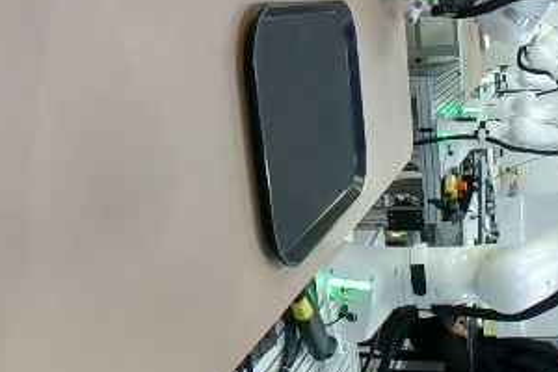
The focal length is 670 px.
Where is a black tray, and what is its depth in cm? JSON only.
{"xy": [300, 47], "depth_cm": 68.6}
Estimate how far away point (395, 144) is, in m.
1.104
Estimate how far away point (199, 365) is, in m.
0.506
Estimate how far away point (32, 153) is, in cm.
33.2
